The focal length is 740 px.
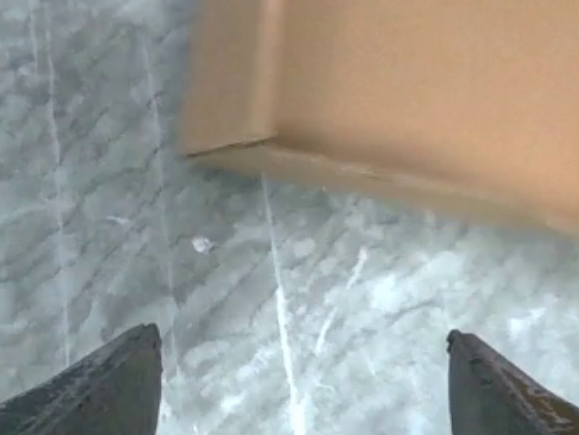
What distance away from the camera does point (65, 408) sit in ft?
0.328

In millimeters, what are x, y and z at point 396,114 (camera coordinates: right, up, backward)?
(44, 42, -302)

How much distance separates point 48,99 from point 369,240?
0.128 metres

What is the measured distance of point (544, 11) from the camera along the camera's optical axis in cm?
34.5

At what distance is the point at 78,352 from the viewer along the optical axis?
23.8 centimetres

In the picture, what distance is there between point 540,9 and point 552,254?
116 millimetres

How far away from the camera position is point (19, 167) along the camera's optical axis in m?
0.241

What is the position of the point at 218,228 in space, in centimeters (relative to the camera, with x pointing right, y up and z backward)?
(-2.5, -0.4, -26.6)

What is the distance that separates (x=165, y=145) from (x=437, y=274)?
0.401 feet

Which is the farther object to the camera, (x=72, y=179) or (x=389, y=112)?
(x=389, y=112)

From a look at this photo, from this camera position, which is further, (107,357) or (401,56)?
(401,56)

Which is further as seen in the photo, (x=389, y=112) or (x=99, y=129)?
(x=389, y=112)

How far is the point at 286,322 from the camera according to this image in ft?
0.886

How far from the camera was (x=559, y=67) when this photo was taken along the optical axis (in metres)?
0.345

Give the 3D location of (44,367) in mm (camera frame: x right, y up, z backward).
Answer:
(-77, -48, -233)

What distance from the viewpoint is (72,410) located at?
10.0 centimetres

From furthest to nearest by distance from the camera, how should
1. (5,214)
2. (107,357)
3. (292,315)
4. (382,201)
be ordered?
(382,201) > (292,315) > (5,214) > (107,357)

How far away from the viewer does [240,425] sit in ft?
0.839

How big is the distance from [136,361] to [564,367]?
249 mm

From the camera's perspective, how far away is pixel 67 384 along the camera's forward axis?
0.110 metres

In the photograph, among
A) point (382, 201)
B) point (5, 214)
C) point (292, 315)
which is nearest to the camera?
point (5, 214)

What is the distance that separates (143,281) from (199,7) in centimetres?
10.2

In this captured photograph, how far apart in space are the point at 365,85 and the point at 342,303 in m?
0.088
